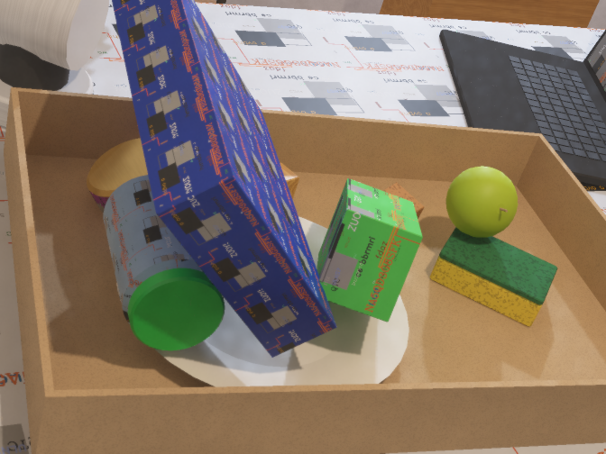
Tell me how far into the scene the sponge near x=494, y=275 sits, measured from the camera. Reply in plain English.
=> Estimated at 1.013 metres.
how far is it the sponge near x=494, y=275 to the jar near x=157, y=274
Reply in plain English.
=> Looks like 0.375 metres.
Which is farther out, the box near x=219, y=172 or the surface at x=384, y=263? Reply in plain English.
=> Looks like the surface at x=384, y=263.
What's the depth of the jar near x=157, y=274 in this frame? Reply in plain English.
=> About 0.787 metres from the camera.
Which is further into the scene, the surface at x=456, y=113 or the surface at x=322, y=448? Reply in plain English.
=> My answer is the surface at x=456, y=113.
